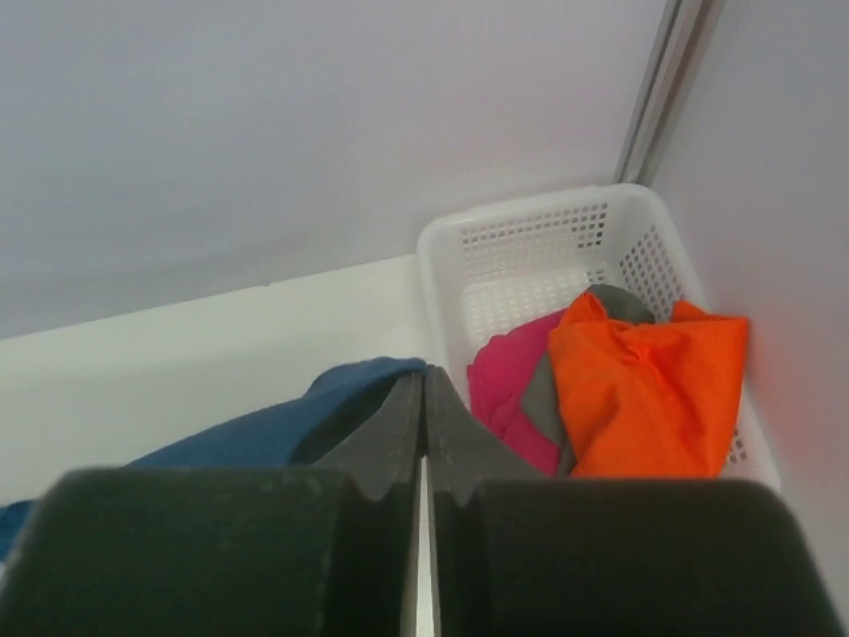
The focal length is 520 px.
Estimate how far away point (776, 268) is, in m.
0.388
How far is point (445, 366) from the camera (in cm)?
49.7
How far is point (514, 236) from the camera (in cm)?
61.3
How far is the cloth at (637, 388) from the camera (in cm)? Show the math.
Real size ≈ 15.4 cm
Edge pixels: (557, 383), (739, 396)
Size in the image = √((739 - 557)² + (396 - 383)²) = 182 px
Depth = focal length × real size / size in the image = 520 × 15.4 / 182 = 44.0 cm
